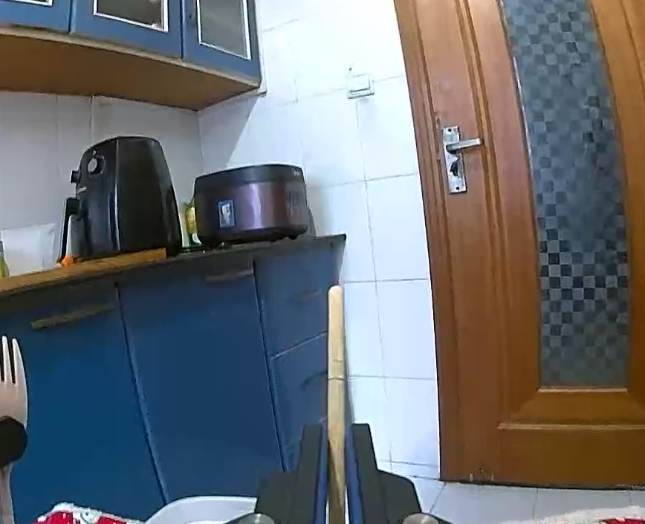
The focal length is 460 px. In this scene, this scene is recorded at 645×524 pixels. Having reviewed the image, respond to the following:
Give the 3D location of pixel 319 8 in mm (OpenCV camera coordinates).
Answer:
(-15, -837, 1333)

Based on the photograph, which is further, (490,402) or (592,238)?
(490,402)

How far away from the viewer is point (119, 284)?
2.334 ft

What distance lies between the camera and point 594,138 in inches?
39.33

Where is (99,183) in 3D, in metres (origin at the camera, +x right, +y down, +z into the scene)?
(-0.491, -0.186, 0.915)

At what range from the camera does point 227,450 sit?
90.3 centimetres

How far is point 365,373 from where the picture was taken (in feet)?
4.578

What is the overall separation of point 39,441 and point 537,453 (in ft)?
4.026

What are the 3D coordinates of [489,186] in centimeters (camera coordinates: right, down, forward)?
(43.5, -20.6, 113.6)

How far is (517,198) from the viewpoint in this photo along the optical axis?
1.107 metres

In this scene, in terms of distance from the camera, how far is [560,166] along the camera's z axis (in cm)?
105.1

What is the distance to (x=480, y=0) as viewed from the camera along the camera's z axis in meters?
1.077

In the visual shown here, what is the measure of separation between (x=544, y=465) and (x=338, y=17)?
1497 mm

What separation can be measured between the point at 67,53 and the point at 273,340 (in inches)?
34.40

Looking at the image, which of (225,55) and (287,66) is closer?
(225,55)

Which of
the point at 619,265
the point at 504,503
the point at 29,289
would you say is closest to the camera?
the point at 29,289

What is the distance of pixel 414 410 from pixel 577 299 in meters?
0.599

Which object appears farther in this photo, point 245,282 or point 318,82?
point 318,82

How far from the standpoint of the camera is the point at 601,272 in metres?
1.024

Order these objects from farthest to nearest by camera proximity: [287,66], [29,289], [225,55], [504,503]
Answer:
1. [287,66]
2. [225,55]
3. [504,503]
4. [29,289]

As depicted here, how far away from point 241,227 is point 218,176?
0.515 feet

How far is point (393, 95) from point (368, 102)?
81 millimetres

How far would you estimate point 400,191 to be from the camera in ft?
4.207
